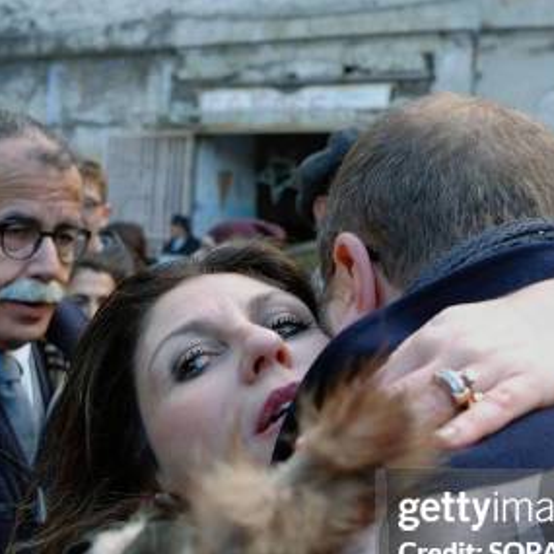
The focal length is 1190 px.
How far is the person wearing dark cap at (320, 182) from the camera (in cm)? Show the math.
Endpoints: (356, 128), (312, 224)
Actual span ≈ 32.5 cm
Span in pixels = √((356 − 312)² + (224 − 128)²) = 106 px
Distance from the camera = focal length × actual span ÷ span in pixels = 1190 × 32.5 ÷ 106 = 364.9 cm
